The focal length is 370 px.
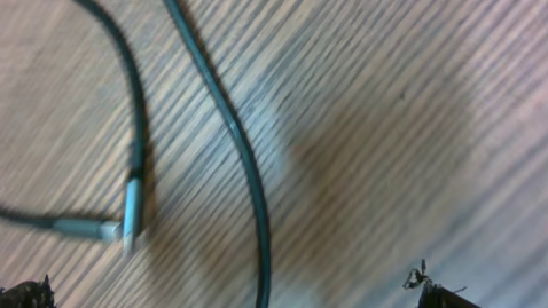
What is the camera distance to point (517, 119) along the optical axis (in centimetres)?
13.7

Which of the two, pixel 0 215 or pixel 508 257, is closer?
pixel 508 257

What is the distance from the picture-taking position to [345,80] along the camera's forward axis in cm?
14.3

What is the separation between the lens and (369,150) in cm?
14.2

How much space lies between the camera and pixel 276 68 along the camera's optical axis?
0.14 m

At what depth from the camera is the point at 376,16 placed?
141 mm

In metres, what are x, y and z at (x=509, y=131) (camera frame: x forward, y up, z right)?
(0.138, 0.008, 0.082)

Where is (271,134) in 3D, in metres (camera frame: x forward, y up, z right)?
(0.146, 0.007, -0.001)

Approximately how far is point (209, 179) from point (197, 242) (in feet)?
0.09

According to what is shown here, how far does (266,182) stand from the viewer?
0.481ft

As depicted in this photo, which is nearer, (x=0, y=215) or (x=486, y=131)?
(x=486, y=131)

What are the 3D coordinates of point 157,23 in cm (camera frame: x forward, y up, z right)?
(14.9, 5.3, -4.8)

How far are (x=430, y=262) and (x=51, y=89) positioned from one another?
0.558 feet

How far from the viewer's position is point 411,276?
14.2 centimetres

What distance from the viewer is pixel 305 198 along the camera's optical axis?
14.5 cm

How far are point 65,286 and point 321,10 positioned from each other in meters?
0.16

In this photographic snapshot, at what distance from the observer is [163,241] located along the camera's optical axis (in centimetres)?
15.1

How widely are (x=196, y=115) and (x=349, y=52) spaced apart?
0.06m

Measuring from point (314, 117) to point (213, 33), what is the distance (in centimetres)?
5.2
